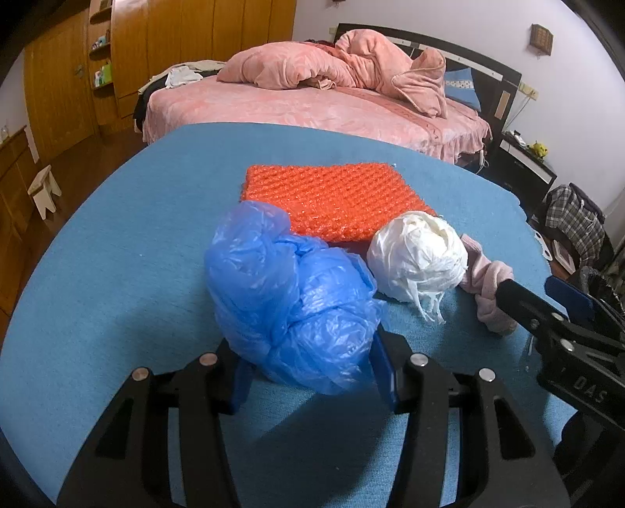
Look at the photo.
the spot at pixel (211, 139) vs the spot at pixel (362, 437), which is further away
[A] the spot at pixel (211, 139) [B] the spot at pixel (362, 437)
A
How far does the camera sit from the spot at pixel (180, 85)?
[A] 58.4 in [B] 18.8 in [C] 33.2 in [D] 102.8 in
C
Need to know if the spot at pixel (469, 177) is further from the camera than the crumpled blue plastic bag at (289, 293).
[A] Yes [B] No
A
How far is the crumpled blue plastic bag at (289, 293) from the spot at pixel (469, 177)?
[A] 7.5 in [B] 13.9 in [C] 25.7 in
B
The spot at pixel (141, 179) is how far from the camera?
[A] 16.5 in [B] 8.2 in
B
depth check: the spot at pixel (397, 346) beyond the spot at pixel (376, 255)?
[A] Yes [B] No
B
